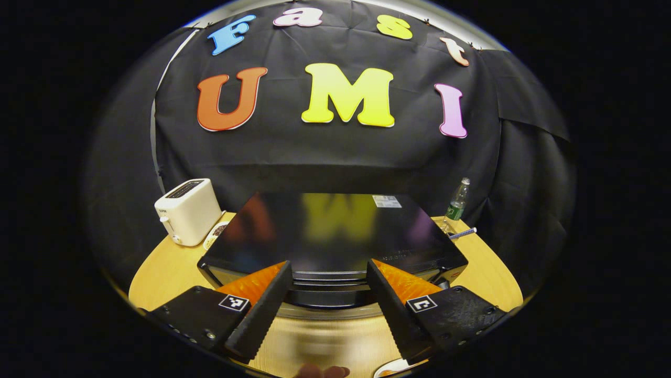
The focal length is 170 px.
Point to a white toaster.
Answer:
(188, 211)

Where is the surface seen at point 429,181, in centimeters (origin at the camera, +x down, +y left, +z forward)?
(-5.1, -37.8, 59.0)

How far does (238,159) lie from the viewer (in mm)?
483

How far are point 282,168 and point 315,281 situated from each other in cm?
45.3

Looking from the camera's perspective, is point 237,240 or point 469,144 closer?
point 237,240

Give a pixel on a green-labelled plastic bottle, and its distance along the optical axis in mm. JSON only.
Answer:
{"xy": [457, 203], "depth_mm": 394}

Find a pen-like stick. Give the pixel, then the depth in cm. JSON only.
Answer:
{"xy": [463, 233], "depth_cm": 27.3}

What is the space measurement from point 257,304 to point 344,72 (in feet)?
2.094

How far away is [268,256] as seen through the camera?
0.479 ft

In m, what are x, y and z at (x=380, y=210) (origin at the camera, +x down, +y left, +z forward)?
(0.028, -0.067, 0.236)

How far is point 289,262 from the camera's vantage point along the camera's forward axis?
5.28 inches

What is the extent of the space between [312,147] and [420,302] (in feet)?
1.674

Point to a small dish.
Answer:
(215,234)

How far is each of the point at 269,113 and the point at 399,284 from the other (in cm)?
56.1

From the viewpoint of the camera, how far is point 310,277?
12.7 centimetres

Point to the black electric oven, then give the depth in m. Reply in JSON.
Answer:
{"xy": [335, 231], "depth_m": 0.190}

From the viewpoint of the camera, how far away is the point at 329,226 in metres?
0.198

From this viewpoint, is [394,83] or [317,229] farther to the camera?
[394,83]

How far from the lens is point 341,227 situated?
0.197 m

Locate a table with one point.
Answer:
[157,273]

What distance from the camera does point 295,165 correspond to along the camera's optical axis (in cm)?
51.6

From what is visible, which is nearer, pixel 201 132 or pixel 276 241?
pixel 276 241

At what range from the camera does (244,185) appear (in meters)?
0.518
